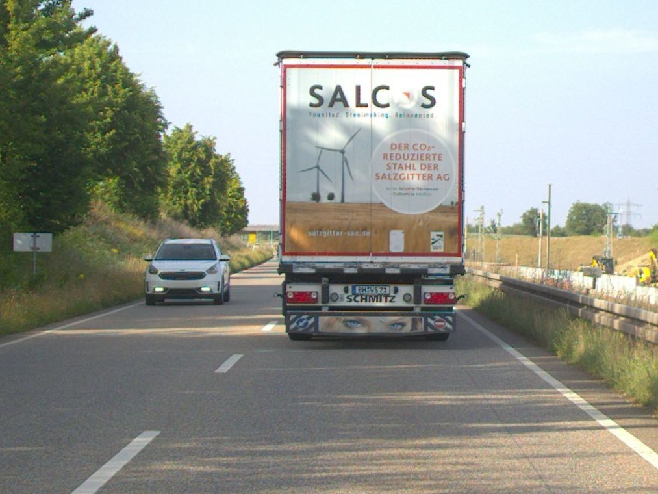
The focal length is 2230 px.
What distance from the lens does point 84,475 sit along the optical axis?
14.4 meters

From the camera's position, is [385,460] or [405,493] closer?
[405,493]

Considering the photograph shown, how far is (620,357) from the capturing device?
23.7 m

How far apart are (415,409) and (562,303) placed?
17.7 meters

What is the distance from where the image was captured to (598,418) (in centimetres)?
1913

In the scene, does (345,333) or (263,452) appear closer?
(263,452)

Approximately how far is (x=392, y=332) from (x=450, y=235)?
4.88ft

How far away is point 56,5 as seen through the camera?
59322mm

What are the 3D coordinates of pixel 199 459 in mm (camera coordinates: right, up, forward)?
(-900, -1462, 15438)

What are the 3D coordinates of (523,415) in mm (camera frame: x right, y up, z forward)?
(1703, -1468, 19464)

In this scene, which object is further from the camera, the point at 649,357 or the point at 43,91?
the point at 43,91

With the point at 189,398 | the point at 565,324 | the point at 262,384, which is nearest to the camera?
the point at 189,398

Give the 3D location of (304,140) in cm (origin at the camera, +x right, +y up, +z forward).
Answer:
(-32, 140, 2967)

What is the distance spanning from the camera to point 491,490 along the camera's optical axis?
13.7 meters

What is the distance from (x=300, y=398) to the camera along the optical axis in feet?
70.3

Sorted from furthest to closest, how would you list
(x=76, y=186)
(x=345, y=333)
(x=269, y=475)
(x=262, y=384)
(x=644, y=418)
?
(x=76, y=186) → (x=345, y=333) → (x=262, y=384) → (x=644, y=418) → (x=269, y=475)

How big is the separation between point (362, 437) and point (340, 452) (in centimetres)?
120

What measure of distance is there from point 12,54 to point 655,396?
39.9 meters

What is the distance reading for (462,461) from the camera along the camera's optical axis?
15.5m

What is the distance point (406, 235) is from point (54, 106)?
101ft

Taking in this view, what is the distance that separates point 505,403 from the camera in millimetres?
20894

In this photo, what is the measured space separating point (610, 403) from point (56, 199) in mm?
48310

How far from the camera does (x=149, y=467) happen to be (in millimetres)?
14870
